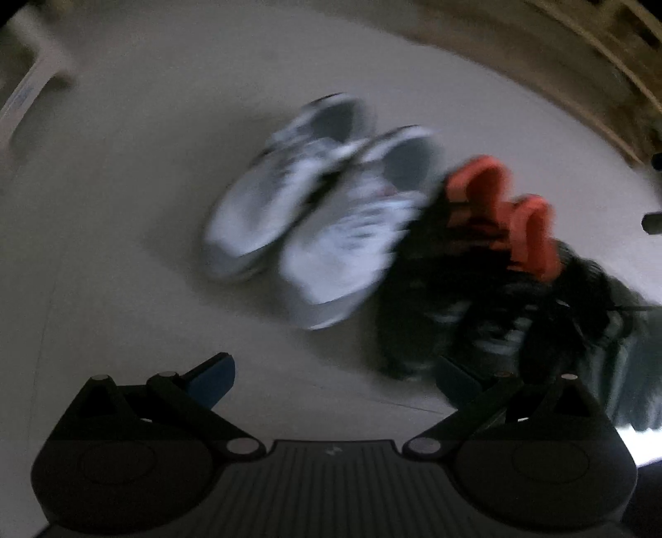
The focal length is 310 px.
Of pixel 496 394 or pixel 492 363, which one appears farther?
pixel 492 363

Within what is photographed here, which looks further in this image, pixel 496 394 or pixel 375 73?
pixel 375 73

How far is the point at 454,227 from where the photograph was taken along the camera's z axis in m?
0.318

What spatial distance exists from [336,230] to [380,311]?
0.344 ft

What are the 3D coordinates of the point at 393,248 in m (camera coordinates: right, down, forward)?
(0.067, -0.038, 0.347)

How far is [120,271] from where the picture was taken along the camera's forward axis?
0.364 m

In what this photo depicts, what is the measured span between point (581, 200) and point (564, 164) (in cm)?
8.2

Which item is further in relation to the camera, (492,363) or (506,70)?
(506,70)

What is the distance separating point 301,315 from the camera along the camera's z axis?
31.8cm

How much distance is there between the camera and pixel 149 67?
1.426ft

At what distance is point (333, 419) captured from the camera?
0.358 m

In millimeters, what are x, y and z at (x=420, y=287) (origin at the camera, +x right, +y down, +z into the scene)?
(95, 6, 332)

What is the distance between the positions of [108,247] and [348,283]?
1.170 ft

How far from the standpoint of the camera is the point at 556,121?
49.4 centimetres

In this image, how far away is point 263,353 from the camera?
0.366 metres

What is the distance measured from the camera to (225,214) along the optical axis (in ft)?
1.089

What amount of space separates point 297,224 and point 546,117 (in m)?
0.607

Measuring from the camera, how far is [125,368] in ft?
1.122

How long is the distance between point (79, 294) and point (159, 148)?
0.259 meters

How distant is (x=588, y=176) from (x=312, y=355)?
67.1 centimetres

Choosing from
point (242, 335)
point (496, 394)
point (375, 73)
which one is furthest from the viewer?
point (375, 73)

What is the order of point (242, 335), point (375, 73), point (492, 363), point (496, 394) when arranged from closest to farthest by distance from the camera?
point (496, 394)
point (492, 363)
point (242, 335)
point (375, 73)

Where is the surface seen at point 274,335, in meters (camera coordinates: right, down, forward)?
(-0.074, 0.067, 0.371)
